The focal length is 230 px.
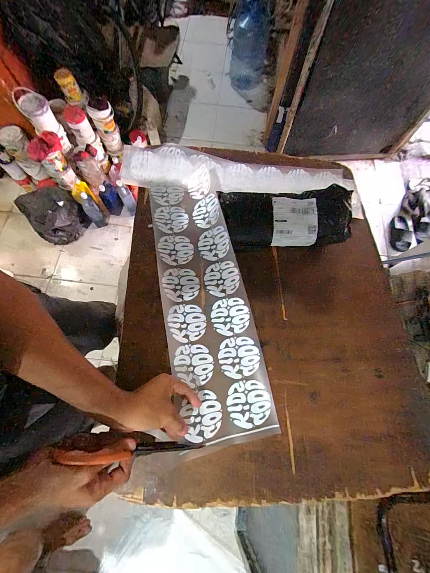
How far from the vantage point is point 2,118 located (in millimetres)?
1204

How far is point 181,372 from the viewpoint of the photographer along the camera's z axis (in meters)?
0.401

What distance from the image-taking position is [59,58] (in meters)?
1.292

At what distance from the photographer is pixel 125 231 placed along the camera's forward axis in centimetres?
150.7

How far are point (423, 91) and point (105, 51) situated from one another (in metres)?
1.851

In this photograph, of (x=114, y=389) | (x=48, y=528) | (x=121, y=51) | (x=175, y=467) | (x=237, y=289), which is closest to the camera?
(x=114, y=389)

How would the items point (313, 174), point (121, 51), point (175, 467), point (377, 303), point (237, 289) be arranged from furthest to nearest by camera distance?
point (121, 51) > point (313, 174) > point (377, 303) > point (237, 289) > point (175, 467)

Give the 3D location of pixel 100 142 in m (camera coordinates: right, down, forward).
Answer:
(-0.731, -0.919, 1.460)

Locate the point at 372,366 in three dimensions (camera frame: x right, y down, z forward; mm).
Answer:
(324, 164, 472)

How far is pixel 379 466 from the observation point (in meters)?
0.401

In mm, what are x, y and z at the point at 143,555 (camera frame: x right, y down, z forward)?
(-298, 1124, 960)

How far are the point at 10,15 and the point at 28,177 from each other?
74.7cm

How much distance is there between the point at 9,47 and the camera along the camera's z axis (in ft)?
3.932

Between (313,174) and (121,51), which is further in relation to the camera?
(121,51)

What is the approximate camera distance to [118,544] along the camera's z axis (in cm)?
96.6

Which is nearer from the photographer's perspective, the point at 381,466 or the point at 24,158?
the point at 381,466

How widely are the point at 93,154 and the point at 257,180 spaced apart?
50.49 inches

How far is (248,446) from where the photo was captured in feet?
1.291

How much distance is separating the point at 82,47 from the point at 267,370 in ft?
6.776

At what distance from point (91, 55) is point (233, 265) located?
6.156ft

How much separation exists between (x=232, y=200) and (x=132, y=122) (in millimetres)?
1670

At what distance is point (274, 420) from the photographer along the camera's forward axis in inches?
16.09

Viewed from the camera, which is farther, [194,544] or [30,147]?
[30,147]
